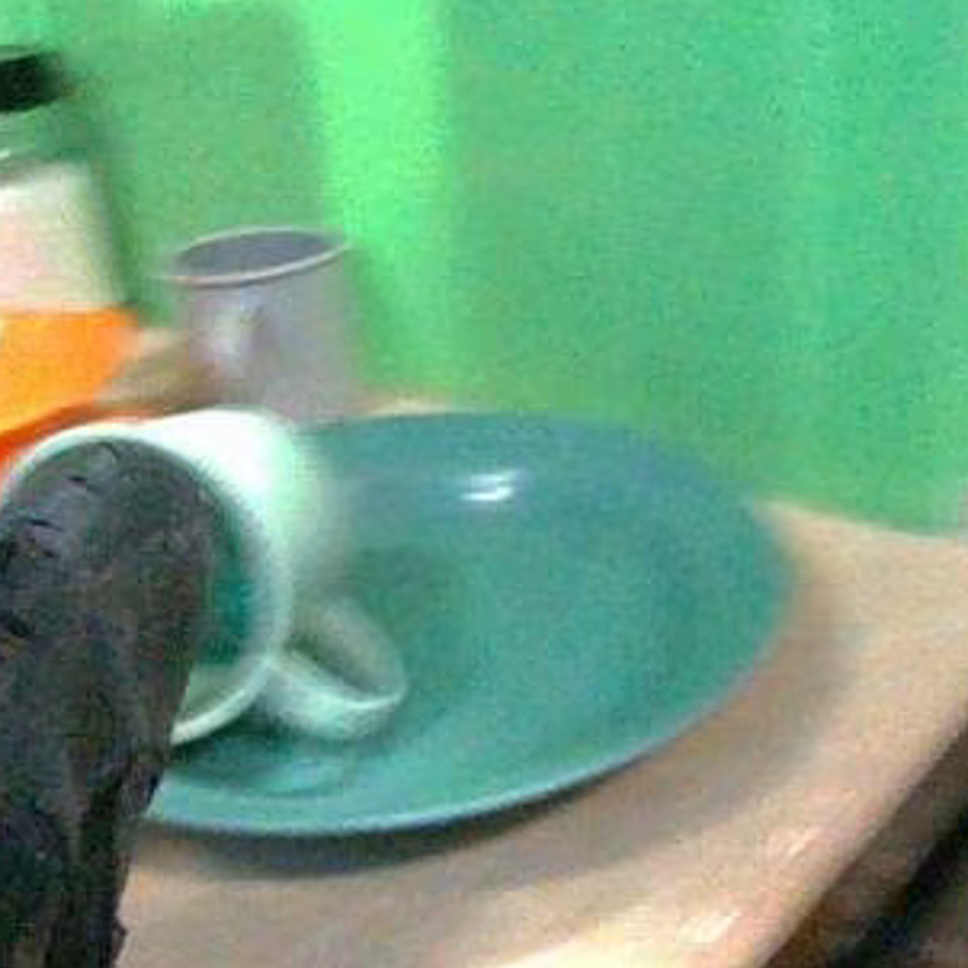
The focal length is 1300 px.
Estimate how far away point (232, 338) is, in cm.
50.7
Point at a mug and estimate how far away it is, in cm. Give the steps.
Location: (261, 286)
Edges: (186, 333), (352, 318)
Size in the image = √((352 − 186)² + (333 − 318)²) = 167 px
Physical size ≈ 6.8 cm
Distance from the camera = focal length × physical size / size in the image = 1300 × 6.8 / 167 = 52.9 cm
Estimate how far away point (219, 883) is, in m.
0.294
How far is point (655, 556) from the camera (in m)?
0.384
